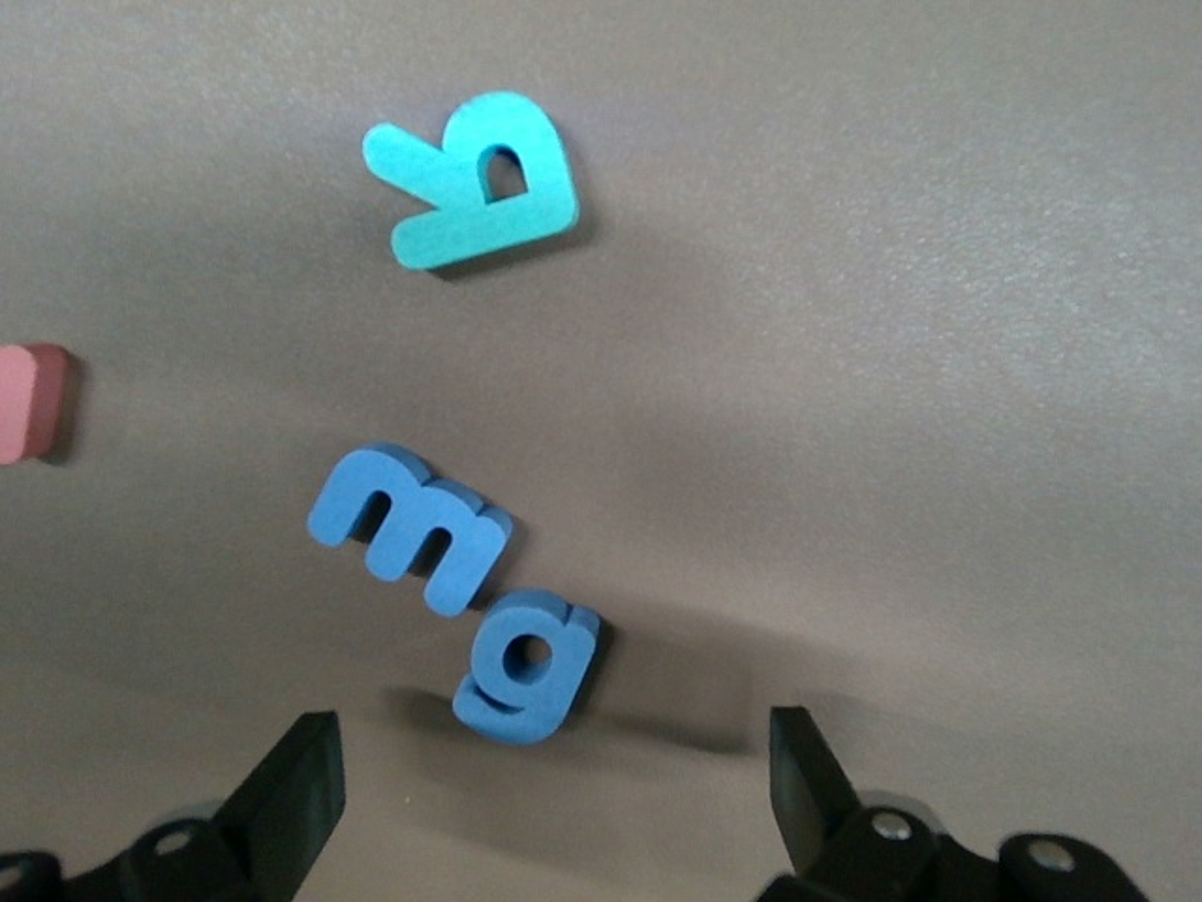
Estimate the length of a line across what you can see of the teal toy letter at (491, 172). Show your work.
Real span ≈ 2.9 cm
Opposite edges: (411, 196), (567, 151)
Span in the image = √((567 - 411)² + (196 - 151)²) = 162 px
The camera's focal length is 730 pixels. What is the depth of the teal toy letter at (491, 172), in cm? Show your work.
Distance from the camera = focal length × real span / span in the image = 730 × 2.9 / 162 = 13.1 cm
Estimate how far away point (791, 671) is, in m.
0.153
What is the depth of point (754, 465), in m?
0.143
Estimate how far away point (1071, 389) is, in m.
0.135
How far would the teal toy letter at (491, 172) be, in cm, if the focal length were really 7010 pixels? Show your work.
Distance from the camera = focal length × real span / span in the image = 7010 × 2.9 / 162 = 125.5 cm
